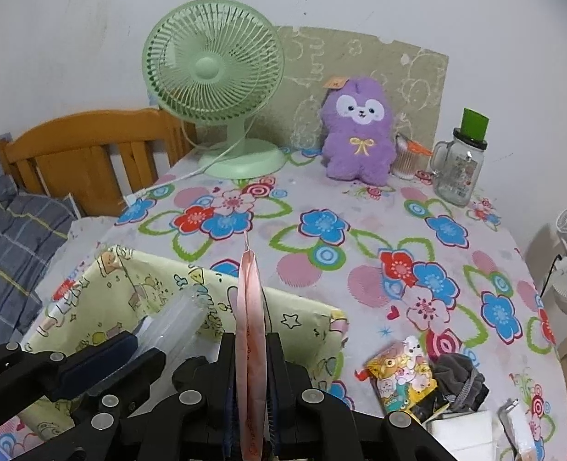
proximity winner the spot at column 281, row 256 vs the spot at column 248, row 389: spot at column 248, row 389
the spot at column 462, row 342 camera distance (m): 0.251
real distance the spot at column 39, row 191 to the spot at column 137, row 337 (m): 1.134
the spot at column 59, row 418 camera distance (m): 0.119
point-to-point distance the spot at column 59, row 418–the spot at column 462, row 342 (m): 0.387
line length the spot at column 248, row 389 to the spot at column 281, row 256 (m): 0.263
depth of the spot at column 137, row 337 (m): 0.132
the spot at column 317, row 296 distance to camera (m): 0.297
